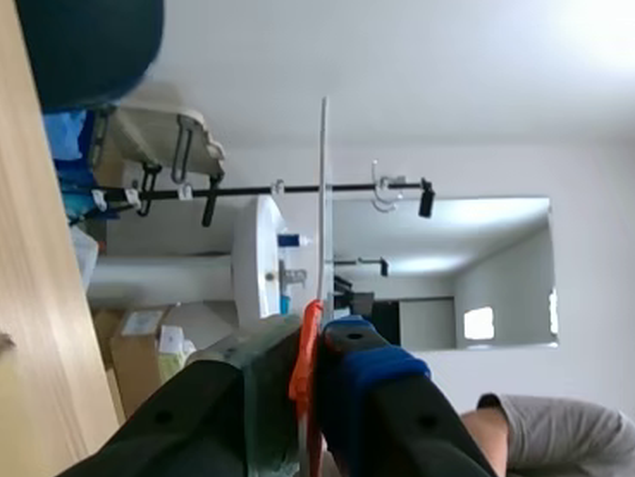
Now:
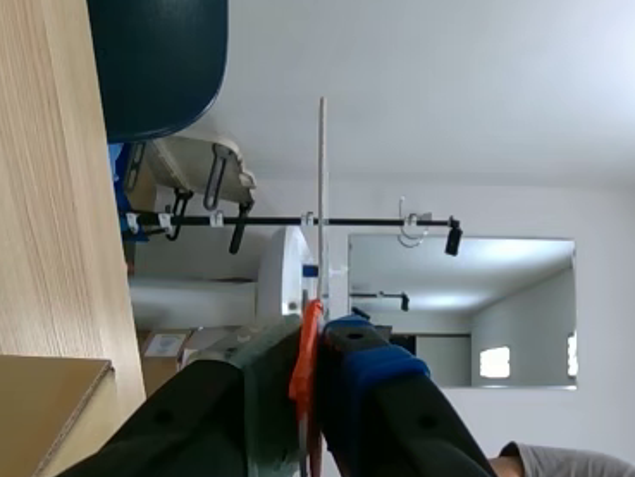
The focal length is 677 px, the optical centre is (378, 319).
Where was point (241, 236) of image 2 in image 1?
[214, 209]
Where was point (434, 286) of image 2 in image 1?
[412, 250]
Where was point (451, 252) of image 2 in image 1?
[425, 214]
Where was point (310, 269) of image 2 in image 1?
[285, 239]
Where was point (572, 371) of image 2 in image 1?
[554, 328]
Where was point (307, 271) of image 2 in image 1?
[282, 240]
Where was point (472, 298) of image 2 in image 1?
[452, 261]
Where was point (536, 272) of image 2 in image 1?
[513, 232]
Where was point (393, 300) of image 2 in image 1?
[372, 266]
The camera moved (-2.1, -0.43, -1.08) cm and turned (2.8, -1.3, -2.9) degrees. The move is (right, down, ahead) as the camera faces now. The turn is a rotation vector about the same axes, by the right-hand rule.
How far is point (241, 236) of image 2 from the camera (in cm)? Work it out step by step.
Same point in image 1: (214, 209)
Lens distortion: small
Without the rotation = (214, 209) rotated by (-2.8, 1.3, 2.9) degrees = (236, 236)
Parallax in x = 236 - 241 = -5 px, too small to triangulate
Depth by eye: about 234.5 cm
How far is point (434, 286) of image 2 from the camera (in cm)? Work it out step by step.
Same point in image 1: (412, 250)
Lens distortion: small
Without the rotation = (412, 250) rotated by (-2.8, 1.3, 2.9) degrees = (430, 285)
Parallax in x = 430 - 434 = -4 px, too small to triangulate
Depth by eye: about 278.2 cm
